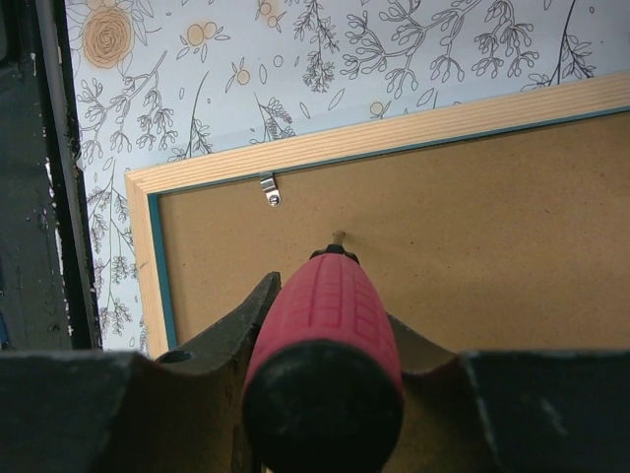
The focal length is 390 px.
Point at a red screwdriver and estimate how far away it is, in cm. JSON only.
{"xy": [322, 391], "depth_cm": 6.4}
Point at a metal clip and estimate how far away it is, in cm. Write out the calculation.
Pixel: (268, 182)
Edge pixels: (264, 173), (277, 205)
Size in pixels = √((277 − 264)² + (205 − 173)²) = 35 px
Real size ≈ 1.9 cm
Depth = focal length × real size / size in pixels = 390 × 1.9 / 35 = 21.2 cm
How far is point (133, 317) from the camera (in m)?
0.253
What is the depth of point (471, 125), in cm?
17.8
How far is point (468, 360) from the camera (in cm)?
3.5
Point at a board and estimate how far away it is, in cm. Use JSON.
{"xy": [488, 240], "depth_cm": 18.7}
